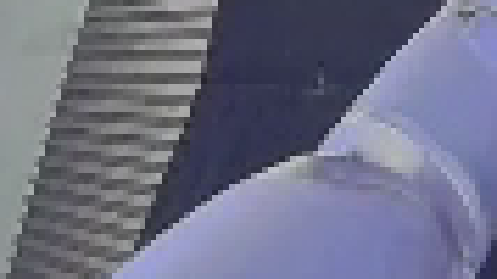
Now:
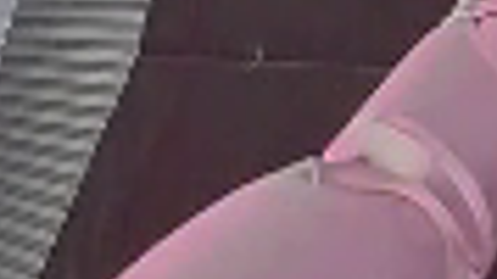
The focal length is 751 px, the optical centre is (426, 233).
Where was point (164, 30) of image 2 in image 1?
[226, 59]
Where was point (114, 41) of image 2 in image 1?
[177, 72]
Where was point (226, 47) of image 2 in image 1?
[291, 75]
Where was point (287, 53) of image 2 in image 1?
[353, 79]
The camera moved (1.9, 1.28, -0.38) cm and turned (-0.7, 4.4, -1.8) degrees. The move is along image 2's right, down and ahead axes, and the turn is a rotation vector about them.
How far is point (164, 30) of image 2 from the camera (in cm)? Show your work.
In image 1: (226, 59)
Lens distortion: too large to triangulate
Depth ~ 116.9 cm
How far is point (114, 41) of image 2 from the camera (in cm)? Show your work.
In image 1: (177, 72)
Lens distortion: too large to triangulate
Depth ~ 123.4 cm
